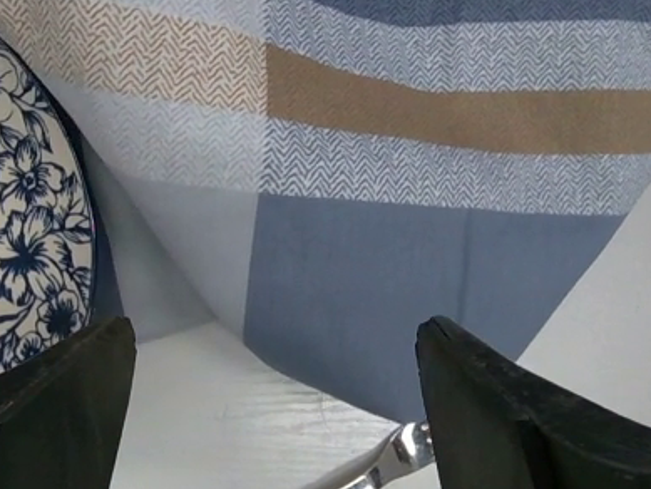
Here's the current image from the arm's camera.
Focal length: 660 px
For the spot at (502, 324) and the spot at (181, 183), how much farther from the camera is the first? Report lengths in mm. Number only.
50

How far does the spot at (39, 205) lie from the point of view of this shot? Report lengths in mm. Number only.
243

Guess how far the spot at (360, 153) is from the lens. Report lengths in mm. Number only.
230

Out of the spot at (243, 97) and the spot at (511, 452), which one is the farther away?
spot at (243, 97)

The spot at (72, 319) is how far from the camera? Report lengths in mm. Number only.
241

If you stretched a string from the spot at (243, 97) straight to the spot at (511, 452), how long would it be? Report lengths in mm. Number only.
153

Estimate the real-world distance between the spot at (181, 183) and the spot at (72, 319). Report lengths in mm. Number only.
74

